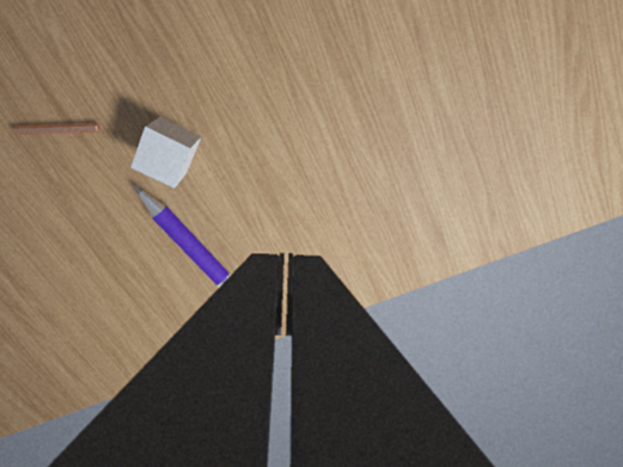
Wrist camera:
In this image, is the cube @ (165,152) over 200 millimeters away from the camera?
Yes
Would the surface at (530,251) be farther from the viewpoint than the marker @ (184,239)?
Yes
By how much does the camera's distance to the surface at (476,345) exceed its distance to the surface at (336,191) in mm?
996
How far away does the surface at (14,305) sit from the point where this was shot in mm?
441
